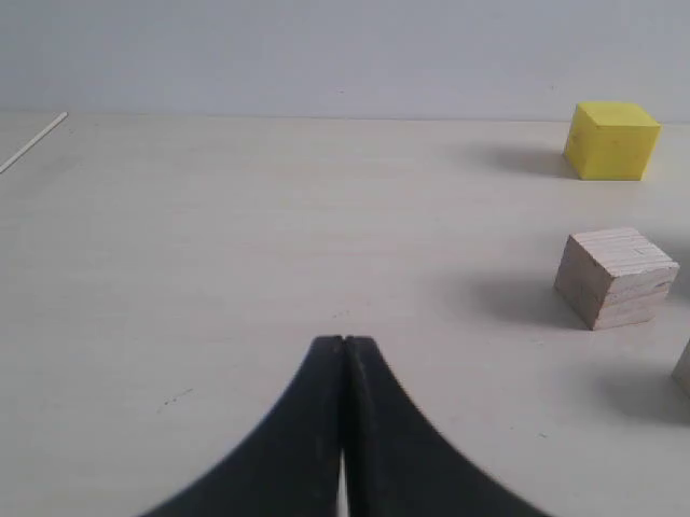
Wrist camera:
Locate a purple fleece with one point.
I don't see the purple fleece anywhere in the frame.

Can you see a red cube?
nope

